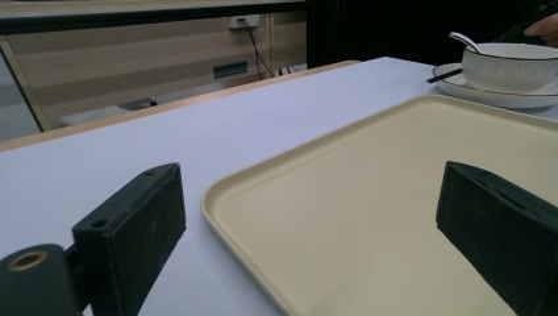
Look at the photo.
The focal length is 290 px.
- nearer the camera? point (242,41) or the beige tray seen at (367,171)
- The beige tray seen at (367,171) is in front.
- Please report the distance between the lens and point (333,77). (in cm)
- That's 55.4 centimeters.
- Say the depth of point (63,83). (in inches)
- Its depth is about 44.3 inches.
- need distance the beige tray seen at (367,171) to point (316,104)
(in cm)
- roughly 18.6 centimeters
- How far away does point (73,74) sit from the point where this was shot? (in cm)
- About 113.2 centimeters.
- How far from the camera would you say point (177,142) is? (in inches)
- About 13.0 inches.
